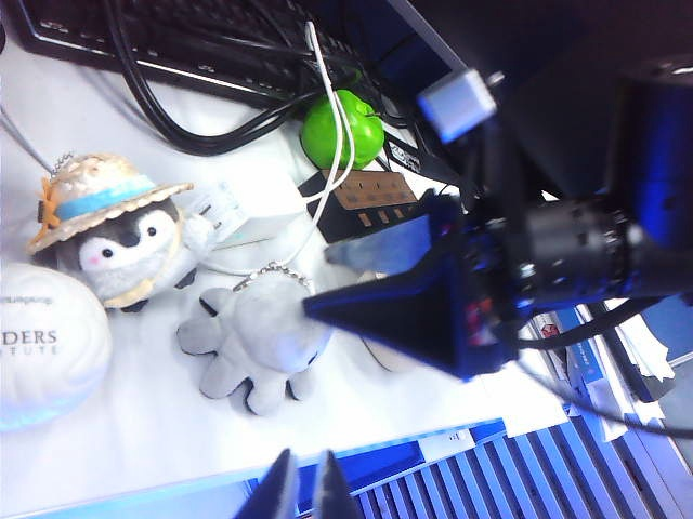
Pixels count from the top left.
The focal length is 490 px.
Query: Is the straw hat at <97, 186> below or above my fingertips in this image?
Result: above
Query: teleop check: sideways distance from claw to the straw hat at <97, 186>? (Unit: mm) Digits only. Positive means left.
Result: 97
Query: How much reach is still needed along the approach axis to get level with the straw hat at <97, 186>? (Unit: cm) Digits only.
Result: 12.5
